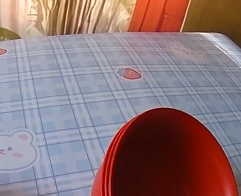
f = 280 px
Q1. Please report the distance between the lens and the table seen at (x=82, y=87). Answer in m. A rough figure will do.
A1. Somewhere near 0.31 m.

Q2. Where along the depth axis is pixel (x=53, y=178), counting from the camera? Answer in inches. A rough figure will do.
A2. About 8 in from the camera.

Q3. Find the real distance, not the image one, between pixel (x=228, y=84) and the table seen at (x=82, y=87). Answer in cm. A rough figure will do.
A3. Best guess: 21 cm.

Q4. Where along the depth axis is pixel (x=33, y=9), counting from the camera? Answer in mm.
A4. Estimated at 434 mm.

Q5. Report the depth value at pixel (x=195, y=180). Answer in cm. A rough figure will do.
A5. The depth is 21 cm.

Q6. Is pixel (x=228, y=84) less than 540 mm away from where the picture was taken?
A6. yes

